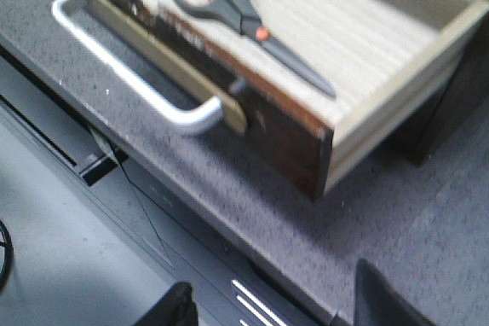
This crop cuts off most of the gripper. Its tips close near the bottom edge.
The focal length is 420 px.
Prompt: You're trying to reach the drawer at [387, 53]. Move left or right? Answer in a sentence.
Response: It's right for the drawer.

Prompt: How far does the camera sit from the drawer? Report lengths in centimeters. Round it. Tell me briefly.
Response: About 32 centimeters.

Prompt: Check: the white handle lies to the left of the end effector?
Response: Yes

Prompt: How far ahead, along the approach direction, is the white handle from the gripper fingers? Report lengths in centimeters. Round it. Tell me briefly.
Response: Roughly 16 centimeters ahead of the tips.

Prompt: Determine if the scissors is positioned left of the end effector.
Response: Yes

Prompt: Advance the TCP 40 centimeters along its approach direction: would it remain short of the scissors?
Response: No

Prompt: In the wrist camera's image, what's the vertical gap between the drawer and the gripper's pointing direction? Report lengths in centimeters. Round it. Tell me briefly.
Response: Around 6 centimeters up, I think.

